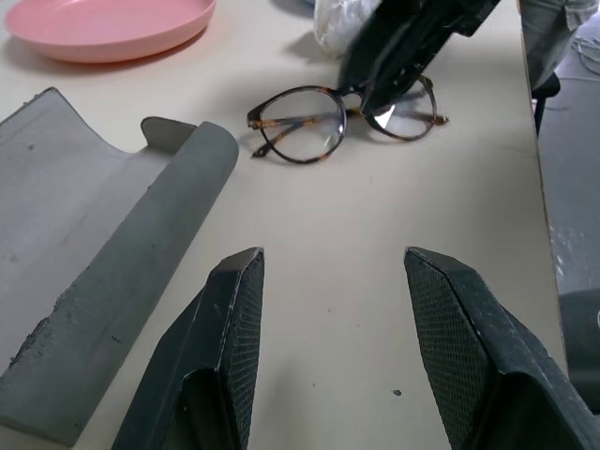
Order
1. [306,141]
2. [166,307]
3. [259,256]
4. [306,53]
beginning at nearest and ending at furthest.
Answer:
[259,256] < [166,307] < [306,141] < [306,53]

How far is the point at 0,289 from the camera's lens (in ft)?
0.558

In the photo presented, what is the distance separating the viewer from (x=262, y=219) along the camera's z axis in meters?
0.192

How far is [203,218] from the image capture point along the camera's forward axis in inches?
7.35

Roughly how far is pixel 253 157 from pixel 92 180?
96 mm

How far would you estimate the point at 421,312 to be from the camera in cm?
9.4

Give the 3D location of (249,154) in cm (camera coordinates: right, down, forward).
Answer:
(-3.1, -4.5, 22.8)

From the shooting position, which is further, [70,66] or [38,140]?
[70,66]

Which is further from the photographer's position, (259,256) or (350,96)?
(350,96)

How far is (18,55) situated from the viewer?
340 millimetres

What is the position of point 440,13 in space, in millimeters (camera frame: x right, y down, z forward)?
(71, -109, 185)

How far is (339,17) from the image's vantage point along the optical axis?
28.9 centimetres

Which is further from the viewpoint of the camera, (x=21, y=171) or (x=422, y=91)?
(x=422, y=91)

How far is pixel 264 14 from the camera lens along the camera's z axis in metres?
0.386

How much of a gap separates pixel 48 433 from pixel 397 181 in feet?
0.609

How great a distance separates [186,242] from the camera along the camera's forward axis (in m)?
0.173

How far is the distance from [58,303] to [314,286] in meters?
0.096

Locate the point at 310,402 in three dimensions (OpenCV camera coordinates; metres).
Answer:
(0.004, 0.063, 0.131)

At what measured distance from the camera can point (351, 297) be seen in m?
0.159

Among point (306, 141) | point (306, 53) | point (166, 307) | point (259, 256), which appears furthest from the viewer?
point (306, 53)

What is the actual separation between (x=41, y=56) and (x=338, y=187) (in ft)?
1.057

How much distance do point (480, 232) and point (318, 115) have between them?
0.130 m

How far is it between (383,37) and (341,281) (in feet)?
0.461
